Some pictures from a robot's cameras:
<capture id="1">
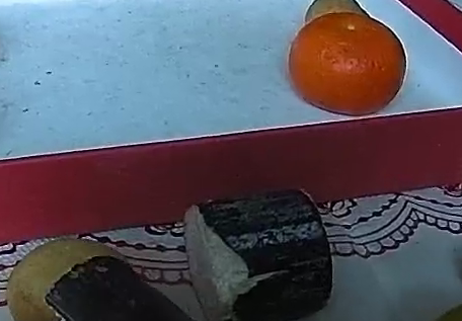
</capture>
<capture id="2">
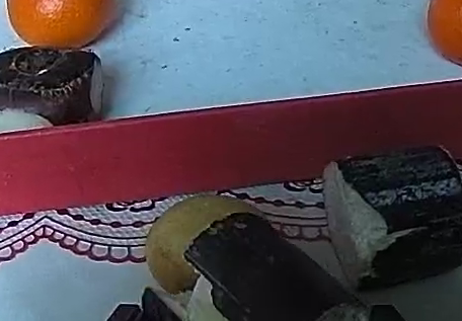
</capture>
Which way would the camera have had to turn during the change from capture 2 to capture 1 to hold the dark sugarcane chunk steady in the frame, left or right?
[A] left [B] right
[A]

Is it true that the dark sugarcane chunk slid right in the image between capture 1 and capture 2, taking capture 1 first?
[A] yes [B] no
[A]

